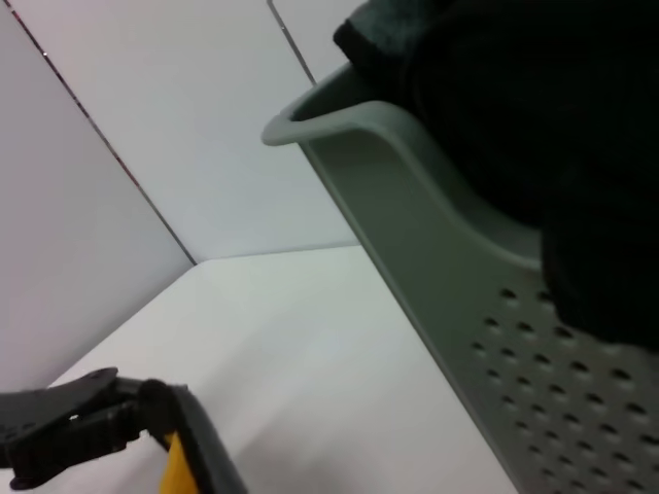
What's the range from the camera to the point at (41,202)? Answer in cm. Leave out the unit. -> 73.6
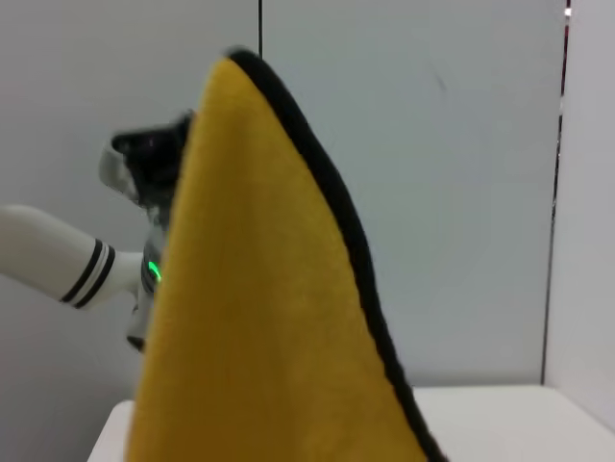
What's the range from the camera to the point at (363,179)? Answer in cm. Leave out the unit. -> 74.7
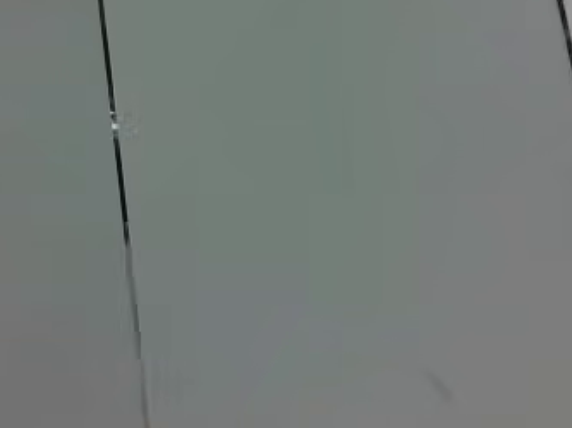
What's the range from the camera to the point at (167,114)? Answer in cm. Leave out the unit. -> 83.2
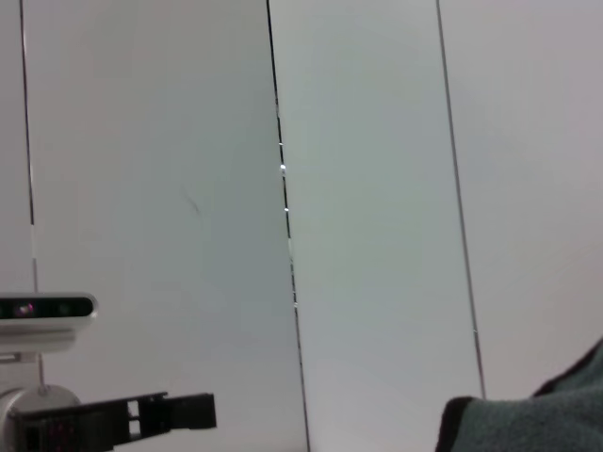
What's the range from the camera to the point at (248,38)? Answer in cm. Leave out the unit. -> 97.8
